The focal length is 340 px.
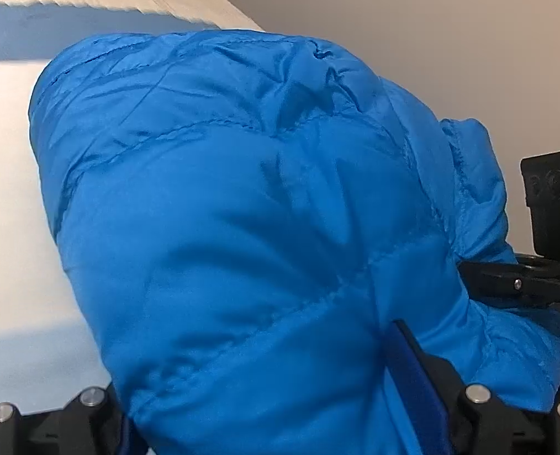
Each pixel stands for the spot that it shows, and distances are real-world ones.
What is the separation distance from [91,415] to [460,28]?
1.21 meters

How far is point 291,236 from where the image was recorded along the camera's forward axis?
0.09 meters

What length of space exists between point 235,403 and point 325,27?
1.50 m

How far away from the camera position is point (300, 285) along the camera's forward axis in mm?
91

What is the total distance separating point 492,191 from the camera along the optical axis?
159 millimetres

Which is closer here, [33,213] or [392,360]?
[392,360]

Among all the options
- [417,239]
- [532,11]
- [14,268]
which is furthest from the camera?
[532,11]

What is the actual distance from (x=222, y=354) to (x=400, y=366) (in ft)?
0.18

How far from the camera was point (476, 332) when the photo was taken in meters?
0.12

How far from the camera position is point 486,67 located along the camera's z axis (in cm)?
80.8

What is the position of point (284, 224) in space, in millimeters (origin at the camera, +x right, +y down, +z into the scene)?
(1, -1, 93)

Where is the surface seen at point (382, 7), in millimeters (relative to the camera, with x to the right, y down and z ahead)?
(376, -824, 1029)

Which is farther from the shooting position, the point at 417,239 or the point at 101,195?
the point at 417,239

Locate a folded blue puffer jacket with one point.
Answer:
[257,223]

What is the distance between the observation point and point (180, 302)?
0.256ft

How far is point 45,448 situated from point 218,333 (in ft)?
0.19

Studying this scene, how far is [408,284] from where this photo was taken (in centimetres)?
11.0

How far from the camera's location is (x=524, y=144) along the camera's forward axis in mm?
774
